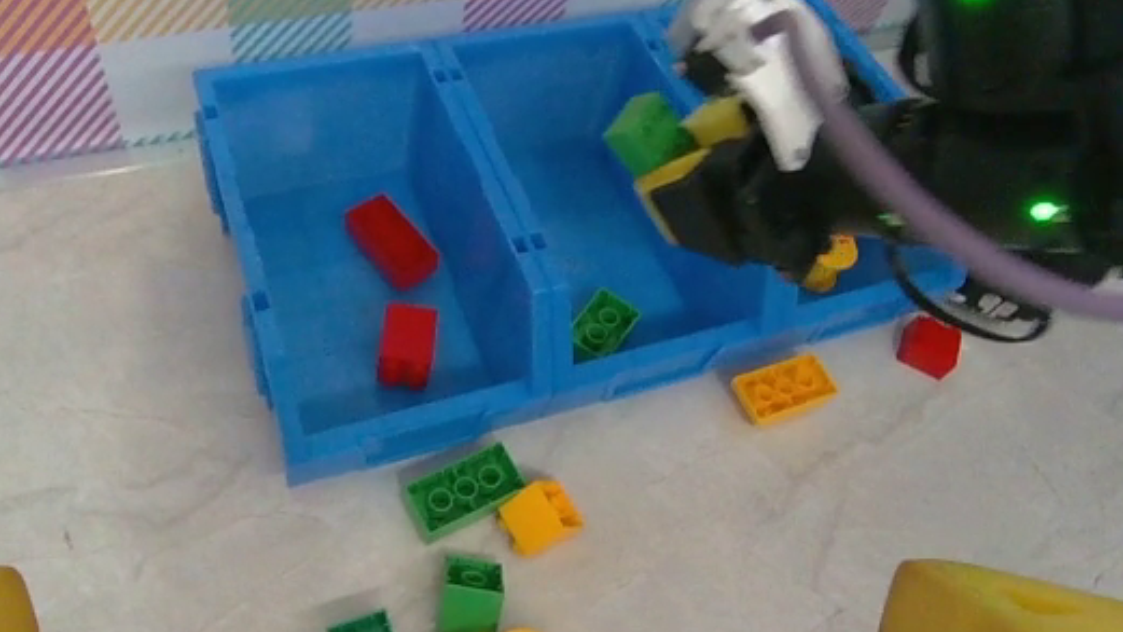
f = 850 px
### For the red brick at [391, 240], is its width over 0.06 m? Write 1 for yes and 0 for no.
0

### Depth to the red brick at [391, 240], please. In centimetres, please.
It's roughly 56.3 cm from the lens.

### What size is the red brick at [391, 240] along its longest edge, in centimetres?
Around 7.2 cm, longest side.

